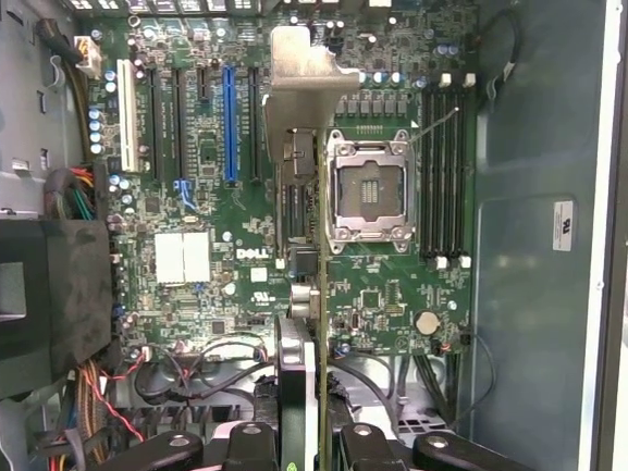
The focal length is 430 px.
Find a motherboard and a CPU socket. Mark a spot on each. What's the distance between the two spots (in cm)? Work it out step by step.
Motherboard: at (216, 256), depth ≈ 36.4 cm
CPU socket: at (370, 176), depth ≈ 35.8 cm
Gap across the image ≈ 14.6 cm
Depth gap = 36.4 - 35.8 = 0.6 cm
Straight-line distance = √(gap across the image² + depth gap²) = √(14.6² + 0.6²) = 14.6 cm
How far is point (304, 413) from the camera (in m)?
0.13
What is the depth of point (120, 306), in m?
0.36
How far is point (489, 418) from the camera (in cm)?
35.1
